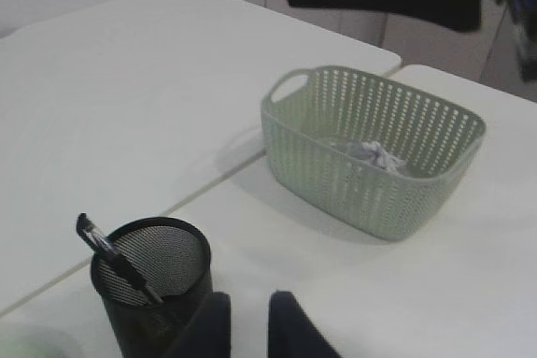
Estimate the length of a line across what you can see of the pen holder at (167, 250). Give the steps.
Actual size ≈ 7.5 cm
Edges: (106, 311), (210, 268)
Apparent size = √((210 - 106)² + (311 - 268)²) = 113 px
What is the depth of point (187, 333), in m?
0.095
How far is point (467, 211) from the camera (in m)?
0.503
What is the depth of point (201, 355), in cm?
8.6
